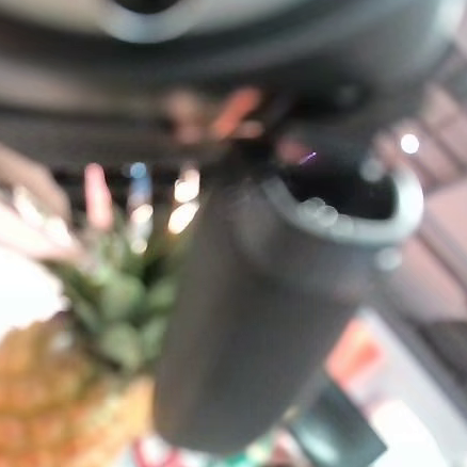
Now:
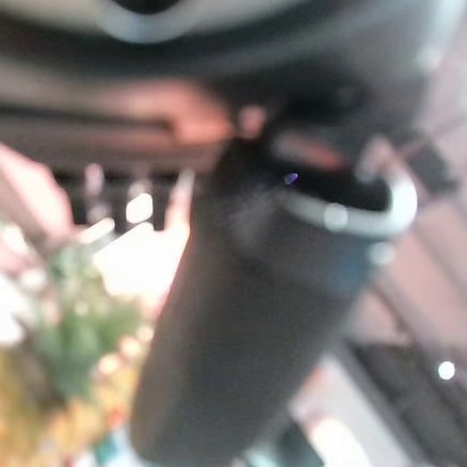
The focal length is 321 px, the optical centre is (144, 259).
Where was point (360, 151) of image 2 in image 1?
on the gripper
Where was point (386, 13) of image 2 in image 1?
on the gripper
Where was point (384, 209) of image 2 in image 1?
on the gripper
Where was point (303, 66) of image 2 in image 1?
on the gripper
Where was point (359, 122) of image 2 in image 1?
on the gripper
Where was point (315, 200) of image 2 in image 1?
on the gripper
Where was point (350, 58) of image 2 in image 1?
on the gripper
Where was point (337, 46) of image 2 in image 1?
on the gripper
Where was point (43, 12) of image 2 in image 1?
on the gripper
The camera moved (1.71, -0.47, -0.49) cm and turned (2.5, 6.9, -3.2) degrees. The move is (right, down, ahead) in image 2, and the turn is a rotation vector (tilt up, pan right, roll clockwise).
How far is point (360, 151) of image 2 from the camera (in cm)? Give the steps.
In image 1: it moves with the camera, so can't triangulate
Depth by eye ~ 5.2 cm
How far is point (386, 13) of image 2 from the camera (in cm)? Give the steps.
In image 1: it moves with the camera, so can't triangulate
Depth by eye ~ 3.9 cm
